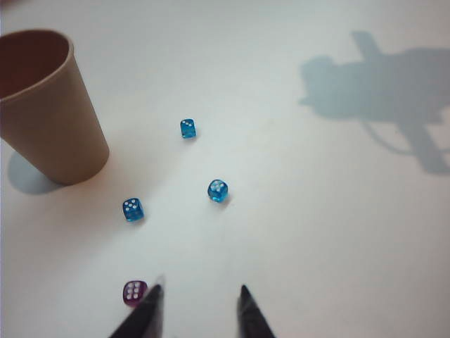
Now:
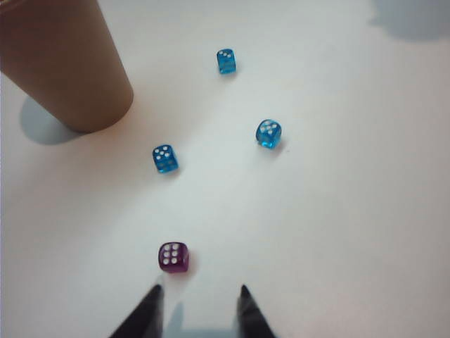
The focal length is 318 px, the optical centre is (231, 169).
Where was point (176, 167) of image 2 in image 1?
[142, 216]
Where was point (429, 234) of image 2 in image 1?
[332, 273]
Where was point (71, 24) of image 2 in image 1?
[63, 108]
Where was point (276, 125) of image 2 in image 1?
[223, 184]
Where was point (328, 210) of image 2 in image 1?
[259, 254]
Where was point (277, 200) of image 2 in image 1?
[221, 245]
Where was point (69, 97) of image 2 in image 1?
[56, 158]
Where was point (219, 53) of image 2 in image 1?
[182, 122]
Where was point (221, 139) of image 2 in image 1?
[181, 193]
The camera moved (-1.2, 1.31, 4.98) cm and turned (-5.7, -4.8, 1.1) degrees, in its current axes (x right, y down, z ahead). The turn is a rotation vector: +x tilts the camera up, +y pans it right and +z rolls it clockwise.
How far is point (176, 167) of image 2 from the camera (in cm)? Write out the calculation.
Match in image 1: (142, 216)
Lens distortion: small
With the camera's turn undone = (142, 216) rotated by (5.7, 4.8, -1.1) degrees = (171, 185)
Shift in y = 185 - 167 = 18 px
Pixels from centre = 185 - 169 = 16 px
Depth = (focal length * move down - pixels from centre * move ahead) / shift = (318 * 1.31 - 16 * 4.98) / 18 = (416.58 - 79.68) / 18 = 336.9 / 18 = 18.7 cm
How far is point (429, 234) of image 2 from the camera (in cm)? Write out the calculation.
Match in image 1: (332, 273)
Lens distortion: small
With the camera's turn undone = (332, 273) rotated by (5.7, 4.8, -1.1) degrees = (361, 239)
Shift in x = 361 - 429 = -68 px
Pixels from centre = 361 - 231 = 130 px
Depth = (focal length * move right - pixels from centre * move ahead) / shift = (318 * (-1.2) - 130 * 4.98) / (-68) = (-381.6 - 647.4) / (-68) = -1029 / (-68) = 15.1 cm
